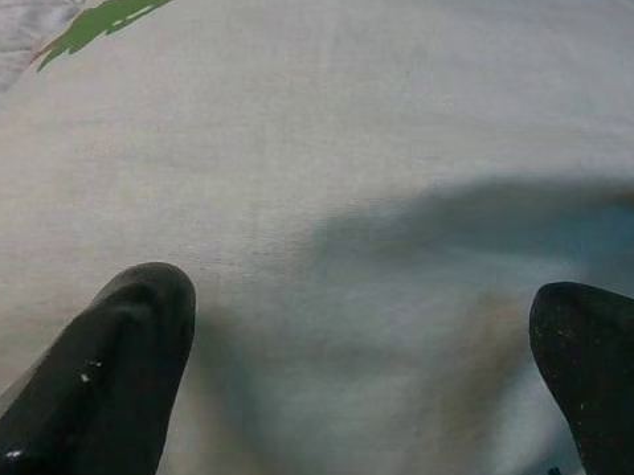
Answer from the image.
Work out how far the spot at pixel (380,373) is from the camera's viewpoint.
I'd estimate 11.2cm.
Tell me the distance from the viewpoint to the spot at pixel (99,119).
The spot at pixel (99,119) sits about 13.9cm away.
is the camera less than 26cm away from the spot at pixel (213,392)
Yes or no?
Yes.
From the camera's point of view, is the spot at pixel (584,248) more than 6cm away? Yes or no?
Yes.
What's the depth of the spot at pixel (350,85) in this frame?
Depth: 13.4cm.
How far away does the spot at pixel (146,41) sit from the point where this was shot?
Its depth is about 15.9cm.
